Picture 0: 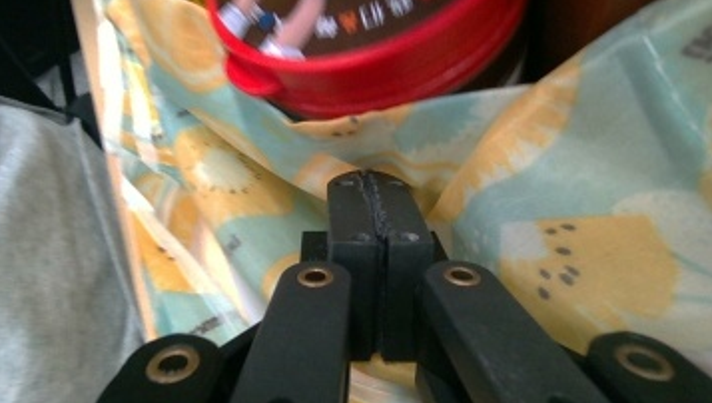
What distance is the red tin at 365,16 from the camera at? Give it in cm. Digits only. 7.0
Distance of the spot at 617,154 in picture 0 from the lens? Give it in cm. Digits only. 7.9
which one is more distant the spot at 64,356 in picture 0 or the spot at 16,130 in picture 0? spot at 16,130 in picture 0
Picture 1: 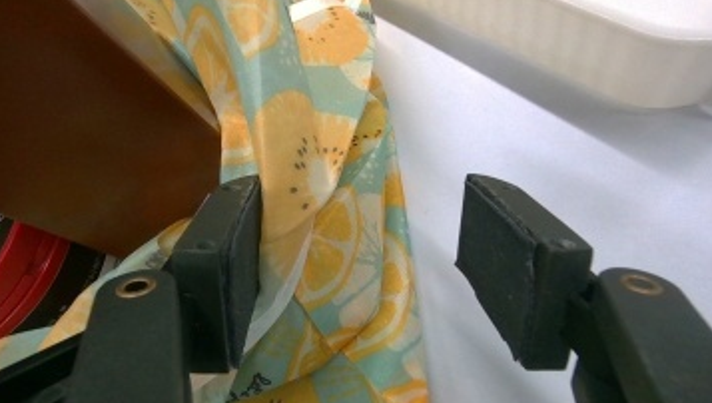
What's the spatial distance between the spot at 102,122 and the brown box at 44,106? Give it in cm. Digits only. 1.1
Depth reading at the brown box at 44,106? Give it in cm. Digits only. 8.0
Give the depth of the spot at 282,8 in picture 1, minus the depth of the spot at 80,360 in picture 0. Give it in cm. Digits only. -6.6
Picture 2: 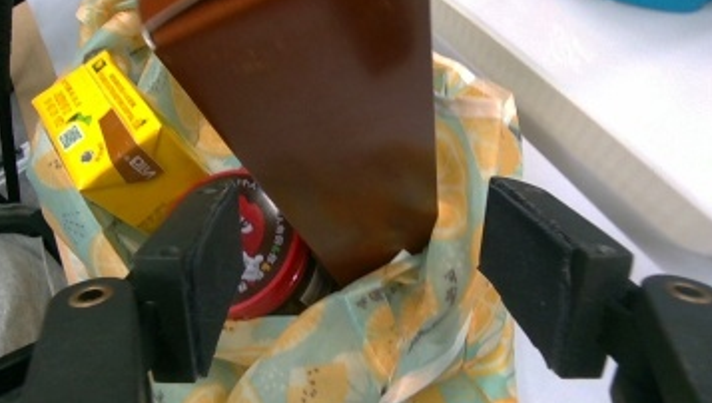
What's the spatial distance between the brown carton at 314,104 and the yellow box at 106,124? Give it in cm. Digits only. 12.1
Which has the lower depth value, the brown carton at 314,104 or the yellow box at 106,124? brown carton
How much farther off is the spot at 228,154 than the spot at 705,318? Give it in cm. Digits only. 22.3
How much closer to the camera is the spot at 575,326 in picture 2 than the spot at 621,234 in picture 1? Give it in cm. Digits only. 5.7
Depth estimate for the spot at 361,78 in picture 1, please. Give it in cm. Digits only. 11.9
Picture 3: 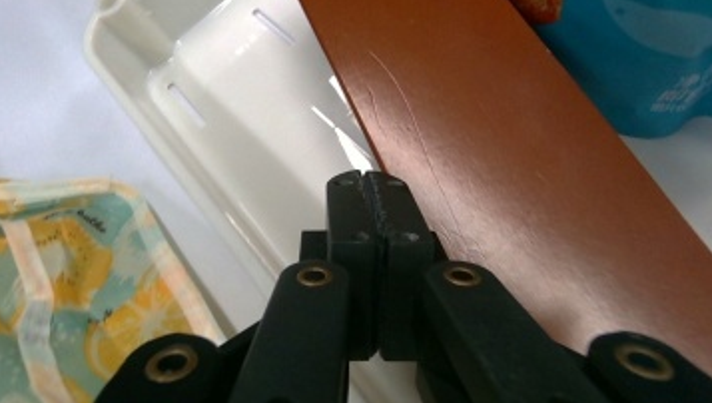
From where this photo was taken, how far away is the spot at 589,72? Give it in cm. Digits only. 12.5
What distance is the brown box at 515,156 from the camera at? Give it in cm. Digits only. 9.4
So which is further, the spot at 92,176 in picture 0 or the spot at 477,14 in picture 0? spot at 92,176 in picture 0
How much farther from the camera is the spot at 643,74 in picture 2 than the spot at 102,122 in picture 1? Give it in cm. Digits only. 16.8
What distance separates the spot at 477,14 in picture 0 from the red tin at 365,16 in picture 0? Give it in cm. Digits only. 1.8
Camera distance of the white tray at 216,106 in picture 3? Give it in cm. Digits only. 19.5
